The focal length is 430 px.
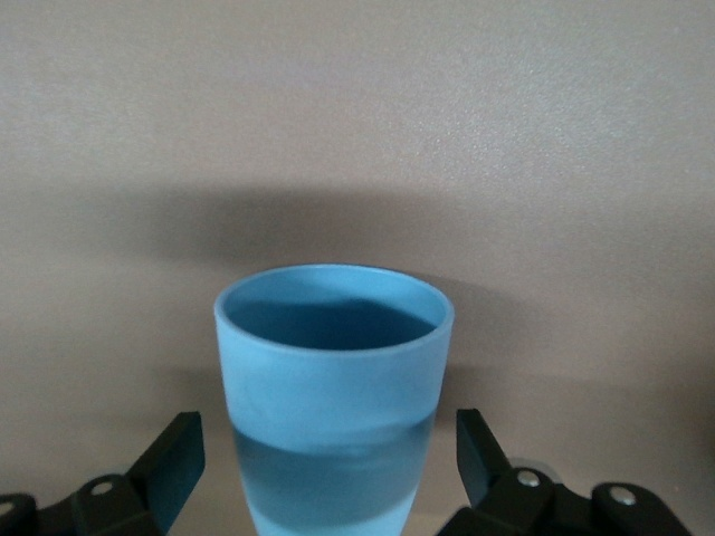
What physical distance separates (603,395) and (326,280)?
0.120 meters

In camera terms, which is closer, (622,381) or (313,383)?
(313,383)

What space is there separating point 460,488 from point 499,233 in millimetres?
112

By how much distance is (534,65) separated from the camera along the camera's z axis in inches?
5.87

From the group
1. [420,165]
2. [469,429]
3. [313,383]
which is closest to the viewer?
[313,383]

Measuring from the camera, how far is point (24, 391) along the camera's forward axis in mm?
194

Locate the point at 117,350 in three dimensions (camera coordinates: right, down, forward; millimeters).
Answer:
(-105, 35, 186)

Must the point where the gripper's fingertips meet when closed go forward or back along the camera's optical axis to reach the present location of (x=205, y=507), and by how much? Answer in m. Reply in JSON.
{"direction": "forward", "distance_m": 0.036}

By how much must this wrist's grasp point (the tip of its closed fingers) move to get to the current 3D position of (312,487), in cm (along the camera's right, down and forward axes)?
(-0.3, 0.4, -3.9)

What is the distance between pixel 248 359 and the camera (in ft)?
0.388

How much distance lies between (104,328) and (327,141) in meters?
0.125

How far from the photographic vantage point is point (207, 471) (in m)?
0.195

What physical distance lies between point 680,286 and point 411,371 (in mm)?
115

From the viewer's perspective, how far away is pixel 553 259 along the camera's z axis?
163mm

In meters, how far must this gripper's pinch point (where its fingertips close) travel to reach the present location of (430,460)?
0.051

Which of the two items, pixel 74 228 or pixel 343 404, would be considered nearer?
pixel 343 404

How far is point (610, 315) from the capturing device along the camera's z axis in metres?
0.166

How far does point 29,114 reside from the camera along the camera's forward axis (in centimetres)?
16.7

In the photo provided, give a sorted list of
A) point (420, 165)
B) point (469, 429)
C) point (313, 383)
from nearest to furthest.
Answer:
point (313, 383) → point (469, 429) → point (420, 165)

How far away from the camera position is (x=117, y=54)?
0.160 metres

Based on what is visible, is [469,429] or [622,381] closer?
[469,429]

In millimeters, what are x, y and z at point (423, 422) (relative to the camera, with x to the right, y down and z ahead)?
(20, 48, 135)

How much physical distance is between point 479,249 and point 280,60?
101mm

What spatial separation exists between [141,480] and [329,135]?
0.124 m

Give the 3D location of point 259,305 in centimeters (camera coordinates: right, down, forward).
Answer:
(-3.7, 1.3, 15.9)

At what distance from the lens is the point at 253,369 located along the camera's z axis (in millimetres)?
118

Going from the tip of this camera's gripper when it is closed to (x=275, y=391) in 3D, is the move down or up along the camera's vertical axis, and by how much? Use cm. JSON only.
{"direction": "up", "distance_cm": 2.7}
